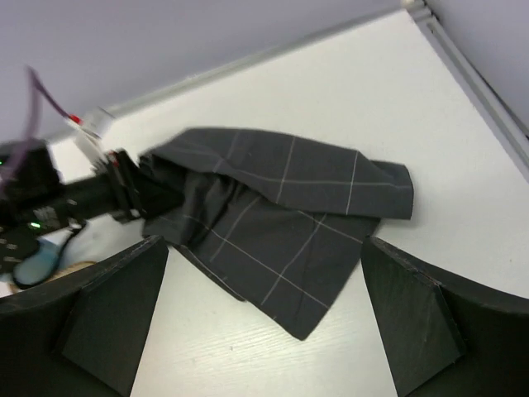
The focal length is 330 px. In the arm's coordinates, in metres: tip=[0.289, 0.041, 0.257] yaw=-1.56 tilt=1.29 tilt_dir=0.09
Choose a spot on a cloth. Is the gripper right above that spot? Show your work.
Cloth: pixel (281, 206)
Where the gripper would land: (323, 304)
Error right in the image ≈ -0.047 m
Error up in the image ≈ 0.128 m
Image right, in the arm's axes = (cos(yaw), sin(yaw)) = (cos(-1.56), sin(-1.56)) = (0.011, -1.000)
Image up, in the arm's axes = (-sin(yaw), cos(yaw)) = (1.000, 0.011)
Move = error right · image right + error up · image up = -0.047 · (0.011, -1.000) + 0.128 · (1.000, 0.011) = (0.127, 0.048) m
Goal = tip + move = (0.289, 0.041) + (0.127, 0.048) = (0.416, 0.089) m
Distance to move = √(0.127² + 0.048²) = 0.136 m
Lined up (within 0.02 m)? 0.136 ≥ 0.02, so no
